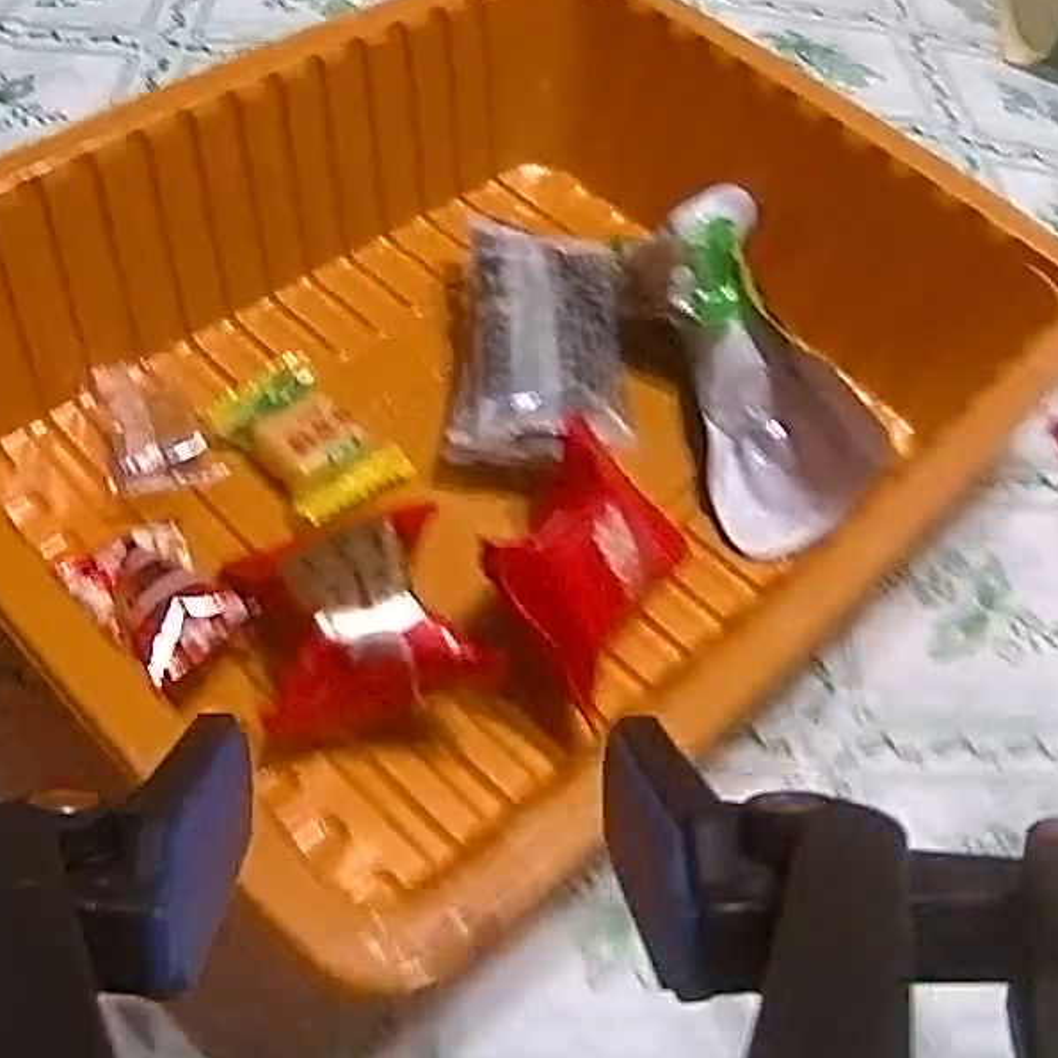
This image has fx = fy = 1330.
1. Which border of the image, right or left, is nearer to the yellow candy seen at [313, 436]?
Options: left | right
left
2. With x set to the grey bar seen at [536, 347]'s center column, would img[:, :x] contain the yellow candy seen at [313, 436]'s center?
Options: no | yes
yes
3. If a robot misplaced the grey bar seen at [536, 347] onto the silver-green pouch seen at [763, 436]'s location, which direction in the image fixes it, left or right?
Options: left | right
left
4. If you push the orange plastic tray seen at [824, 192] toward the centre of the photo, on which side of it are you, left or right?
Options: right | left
right
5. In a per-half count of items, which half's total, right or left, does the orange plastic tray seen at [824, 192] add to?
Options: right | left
right
